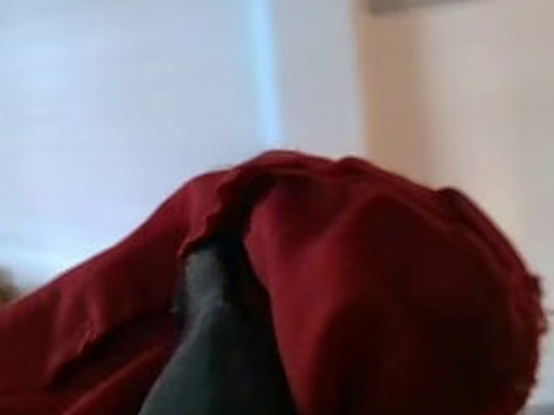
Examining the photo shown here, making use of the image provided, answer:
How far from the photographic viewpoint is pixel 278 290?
71 mm

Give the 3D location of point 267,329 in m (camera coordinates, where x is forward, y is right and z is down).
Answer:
(0.067, -0.001, 0.012)

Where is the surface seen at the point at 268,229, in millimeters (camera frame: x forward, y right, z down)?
(82, -1, 3)

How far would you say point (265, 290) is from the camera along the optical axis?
7.3cm

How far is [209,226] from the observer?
0.302ft

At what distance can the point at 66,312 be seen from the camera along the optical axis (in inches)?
4.59

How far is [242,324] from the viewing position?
6.6 centimetres

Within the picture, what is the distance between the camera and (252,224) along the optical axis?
0.286ft

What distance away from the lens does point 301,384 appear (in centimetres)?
6.1

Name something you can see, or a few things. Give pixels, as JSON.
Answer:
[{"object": "red fabric", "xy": [365, 288]}]

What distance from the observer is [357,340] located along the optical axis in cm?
6.3
